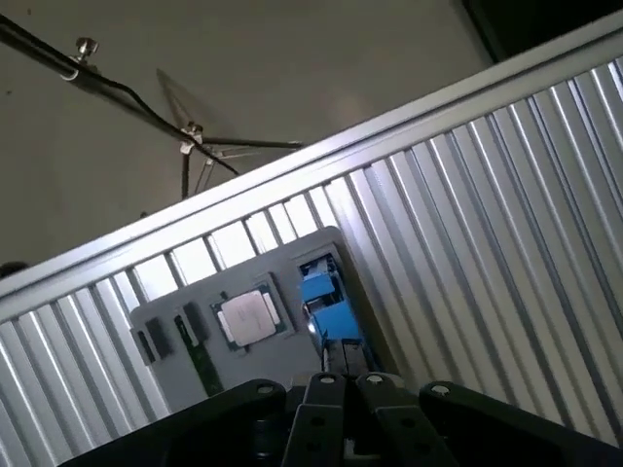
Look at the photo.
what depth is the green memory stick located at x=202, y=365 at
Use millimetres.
Maybe 332 millimetres.

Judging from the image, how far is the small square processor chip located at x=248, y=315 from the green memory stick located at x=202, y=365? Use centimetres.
The distance is about 5.9 centimetres.

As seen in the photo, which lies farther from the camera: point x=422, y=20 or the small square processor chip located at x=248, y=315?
Point x=422, y=20 is farther.

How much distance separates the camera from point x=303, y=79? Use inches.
45.5 inches, roughly.

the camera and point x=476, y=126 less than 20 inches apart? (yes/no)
yes

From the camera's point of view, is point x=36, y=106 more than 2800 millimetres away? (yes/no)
no

